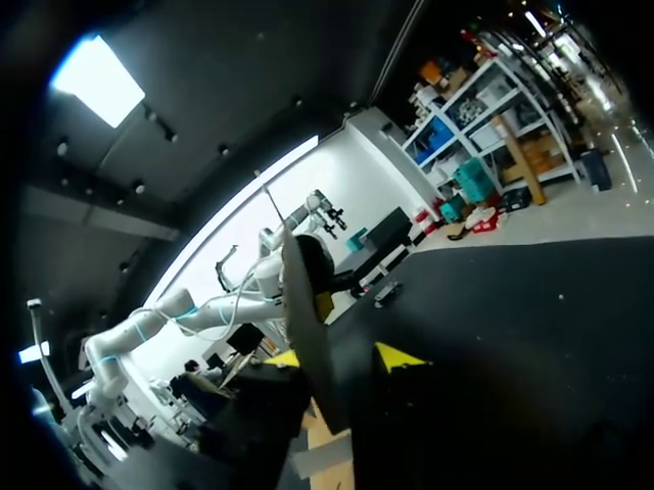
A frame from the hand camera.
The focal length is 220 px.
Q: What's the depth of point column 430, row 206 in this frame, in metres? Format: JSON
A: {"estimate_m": 3.30}
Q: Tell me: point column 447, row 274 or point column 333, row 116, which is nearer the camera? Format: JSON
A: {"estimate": "point column 447, row 274"}
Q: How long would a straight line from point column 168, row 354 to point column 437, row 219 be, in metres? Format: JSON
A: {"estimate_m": 5.60}
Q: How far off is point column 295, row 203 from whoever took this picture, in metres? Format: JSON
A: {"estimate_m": 3.25}
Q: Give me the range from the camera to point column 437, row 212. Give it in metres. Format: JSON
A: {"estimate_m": 3.29}
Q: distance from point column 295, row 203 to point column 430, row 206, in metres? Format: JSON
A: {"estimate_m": 2.22}
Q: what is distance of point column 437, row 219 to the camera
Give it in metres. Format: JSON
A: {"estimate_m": 3.31}
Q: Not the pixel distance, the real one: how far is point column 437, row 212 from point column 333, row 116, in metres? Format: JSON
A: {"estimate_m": 2.47}
